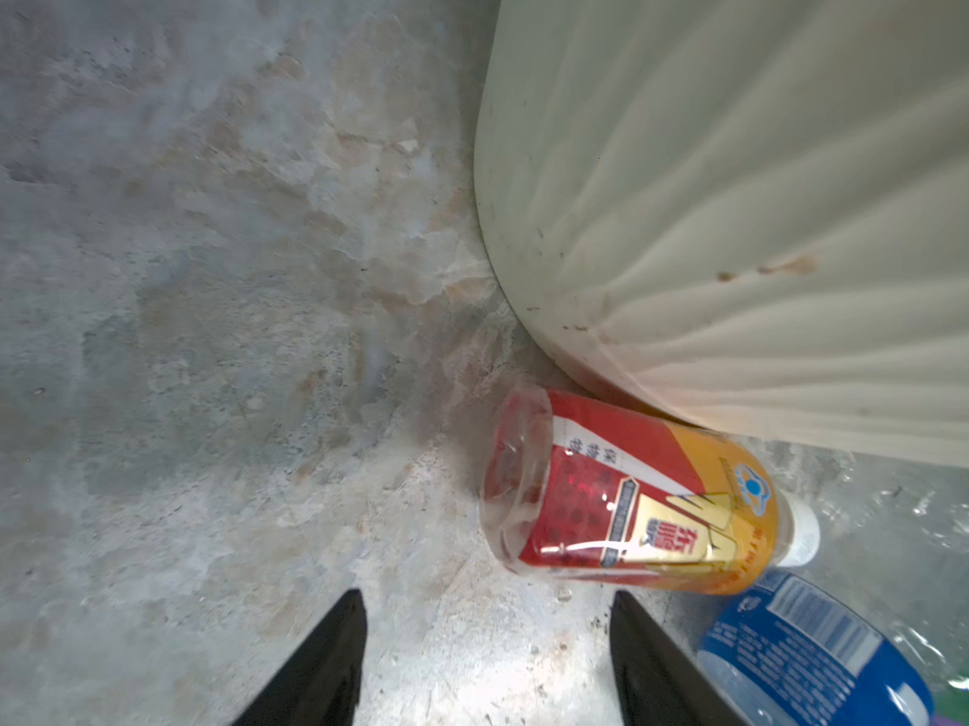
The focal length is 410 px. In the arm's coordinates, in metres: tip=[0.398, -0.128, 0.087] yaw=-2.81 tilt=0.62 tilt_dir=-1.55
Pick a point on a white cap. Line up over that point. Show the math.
White cap: pixel (807, 535)
Where the gripper would land: (442, 526)
Error right in the picture ≈ 0.142 m
Error up in the picture ≈ -0.001 m
Picture right, in the arm's axes = (cos(yaw), sin(yaw)) = (cos(-2.81), sin(-2.81)) = (-0.946, -0.326)
Picture up, in the arm's axes = (-sin(yaw), cos(yaw)) = (0.326, -0.946)
Move = error right * picture right + error up * picture up = 0.142 * (-0.946, -0.326) + (-0.001) * (0.326, -0.946) = (-0.135, -0.045) m
Goal = tip + move = (0.398, -0.128) + (-0.135, -0.045) = (0.263, -0.173) m
Length of the move = sqrt((-0.135)^2 + (-0.045)^2) = 0.142 m
Lined up before moving (within 0.02 m)? 0.142 >= 0.02, so no
